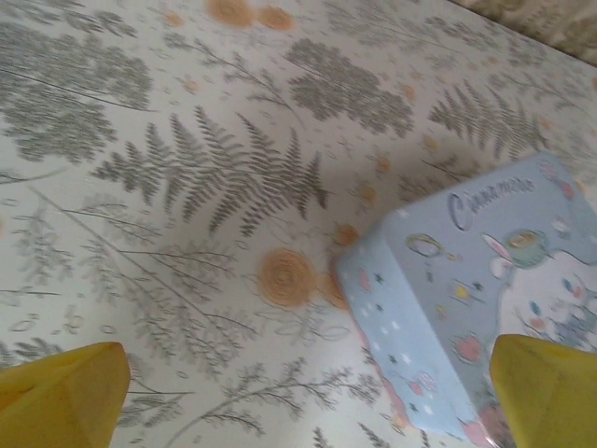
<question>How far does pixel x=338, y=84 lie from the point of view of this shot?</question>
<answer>Approximately 0.325 metres.</answer>
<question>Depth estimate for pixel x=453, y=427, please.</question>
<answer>Approximately 0.185 metres.</answer>
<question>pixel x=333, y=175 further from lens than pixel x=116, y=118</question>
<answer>Yep.</answer>
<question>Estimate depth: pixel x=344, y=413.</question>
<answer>Approximately 0.221 metres.</answer>
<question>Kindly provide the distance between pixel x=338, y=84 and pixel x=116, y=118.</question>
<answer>Approximately 0.186 metres.</answer>
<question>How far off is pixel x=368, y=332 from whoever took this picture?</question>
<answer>Approximately 0.232 metres.</answer>
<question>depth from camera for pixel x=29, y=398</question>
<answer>Approximately 0.063 metres.</answer>
